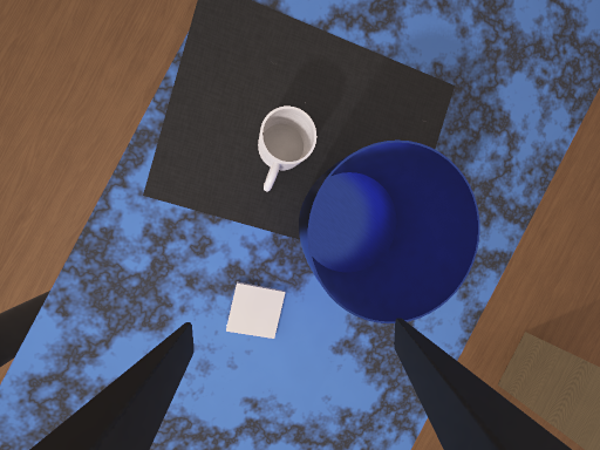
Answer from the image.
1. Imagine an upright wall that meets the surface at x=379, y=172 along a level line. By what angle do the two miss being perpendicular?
80 degrees
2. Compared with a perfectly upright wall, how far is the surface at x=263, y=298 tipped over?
90 degrees
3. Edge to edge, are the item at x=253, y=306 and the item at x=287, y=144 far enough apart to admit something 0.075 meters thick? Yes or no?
Yes
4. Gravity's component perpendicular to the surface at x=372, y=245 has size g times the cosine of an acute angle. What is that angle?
0 degrees
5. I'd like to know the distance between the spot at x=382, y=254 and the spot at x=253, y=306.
0.212 meters
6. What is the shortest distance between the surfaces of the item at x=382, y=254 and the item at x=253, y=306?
0.063 meters
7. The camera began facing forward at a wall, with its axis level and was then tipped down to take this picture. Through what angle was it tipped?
79 degrees
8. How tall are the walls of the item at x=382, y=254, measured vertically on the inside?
0.153 meters
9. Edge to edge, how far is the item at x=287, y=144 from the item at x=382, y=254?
0.028 meters
